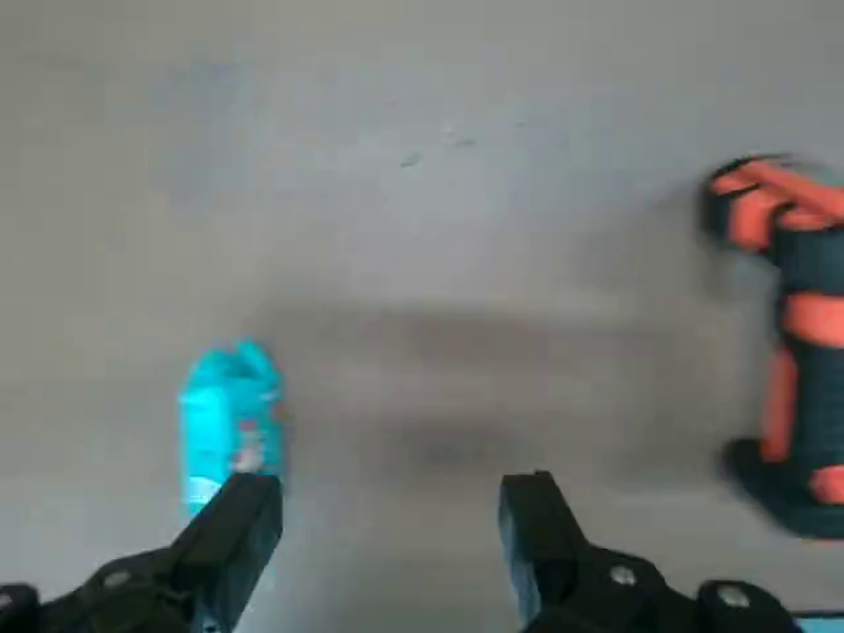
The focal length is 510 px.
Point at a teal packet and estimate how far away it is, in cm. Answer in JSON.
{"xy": [232, 392], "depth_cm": 27.9}
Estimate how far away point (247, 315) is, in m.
0.31
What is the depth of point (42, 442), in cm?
32.4
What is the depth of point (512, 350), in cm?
30.8
